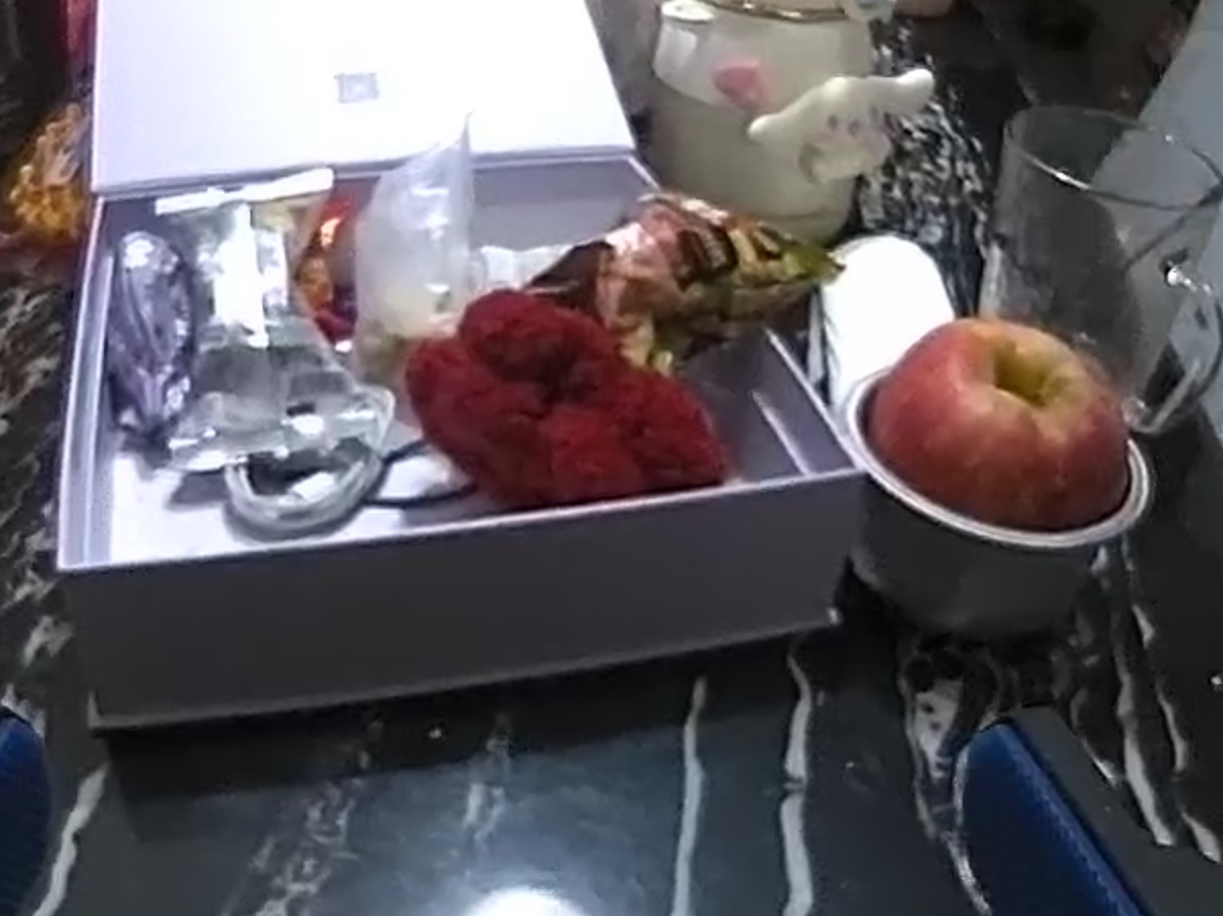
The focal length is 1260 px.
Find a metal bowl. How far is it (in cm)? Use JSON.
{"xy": [981, 579], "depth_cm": 33.2}
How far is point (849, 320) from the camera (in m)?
0.478
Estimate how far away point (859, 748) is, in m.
0.328
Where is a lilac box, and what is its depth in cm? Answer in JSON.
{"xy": [454, 603], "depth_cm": 32.5}
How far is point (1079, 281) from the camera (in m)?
0.405
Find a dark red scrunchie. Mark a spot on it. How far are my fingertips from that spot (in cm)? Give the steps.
Where the fingertips would meet: at (517, 708), depth ≈ 12.9 cm
Dark red scrunchie: at (566, 410), depth ≈ 35.3 cm
Ahead = object depth − fingertip depth = 35.3 − 12.9 = 22.4 cm
Right of the fingertips ≈ 1.6 cm
Down from the fingertips ≈ -2.3 cm
Distance = √(ahead² + right² + down²) = √(22.4² + 1.6² + (-2.3)²) = 22.6 cm
